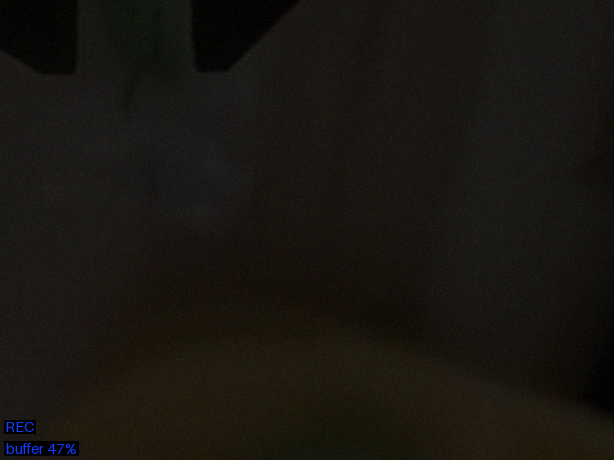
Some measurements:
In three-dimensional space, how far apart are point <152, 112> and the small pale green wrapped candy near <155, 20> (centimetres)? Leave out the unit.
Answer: 1.8
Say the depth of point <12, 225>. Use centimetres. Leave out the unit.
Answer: 15.8
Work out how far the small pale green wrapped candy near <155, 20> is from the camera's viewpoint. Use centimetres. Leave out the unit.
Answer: 15.0
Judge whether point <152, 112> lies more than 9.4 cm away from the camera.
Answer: yes
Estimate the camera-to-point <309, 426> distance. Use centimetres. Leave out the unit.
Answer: 17.5
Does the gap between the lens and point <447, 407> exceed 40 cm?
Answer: no
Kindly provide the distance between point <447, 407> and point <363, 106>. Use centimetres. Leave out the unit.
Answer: 6.1
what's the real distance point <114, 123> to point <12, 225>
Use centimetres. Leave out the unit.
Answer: 2.7
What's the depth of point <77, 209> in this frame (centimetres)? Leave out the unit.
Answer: 16.0
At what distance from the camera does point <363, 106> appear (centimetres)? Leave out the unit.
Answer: 16.7
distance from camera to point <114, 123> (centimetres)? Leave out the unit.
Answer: 15.8
